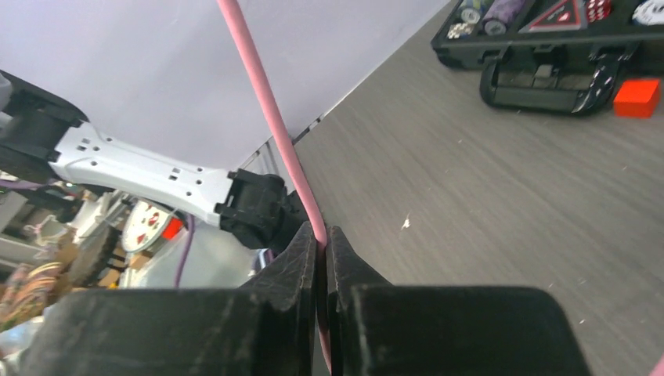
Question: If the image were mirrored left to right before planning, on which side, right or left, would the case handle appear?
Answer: left

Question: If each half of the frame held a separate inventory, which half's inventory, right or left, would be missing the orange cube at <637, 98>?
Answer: left

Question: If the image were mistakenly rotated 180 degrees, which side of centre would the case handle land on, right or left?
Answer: left

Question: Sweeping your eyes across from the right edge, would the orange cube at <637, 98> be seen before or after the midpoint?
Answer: before

